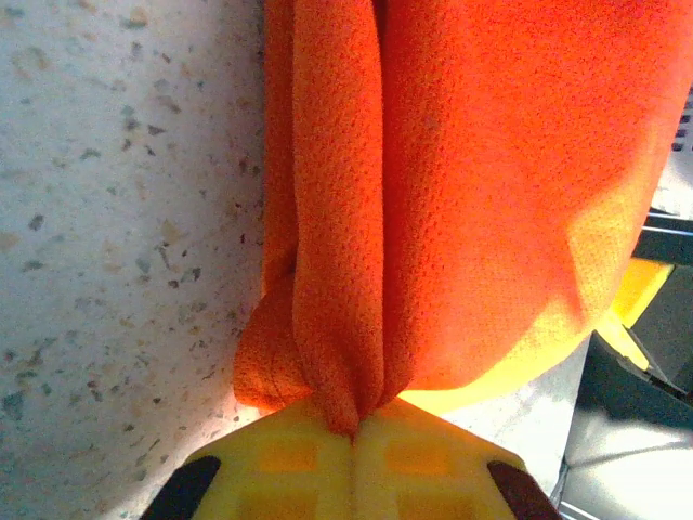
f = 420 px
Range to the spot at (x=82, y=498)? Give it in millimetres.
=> about 72 mm
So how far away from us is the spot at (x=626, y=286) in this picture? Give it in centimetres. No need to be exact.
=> about 20 cm
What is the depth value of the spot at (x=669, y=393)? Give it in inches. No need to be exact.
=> about 8 in
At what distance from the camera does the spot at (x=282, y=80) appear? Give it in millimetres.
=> about 79 mm
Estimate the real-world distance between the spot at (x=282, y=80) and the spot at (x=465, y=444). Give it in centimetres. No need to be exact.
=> about 7 cm
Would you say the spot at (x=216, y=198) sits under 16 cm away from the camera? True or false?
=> true
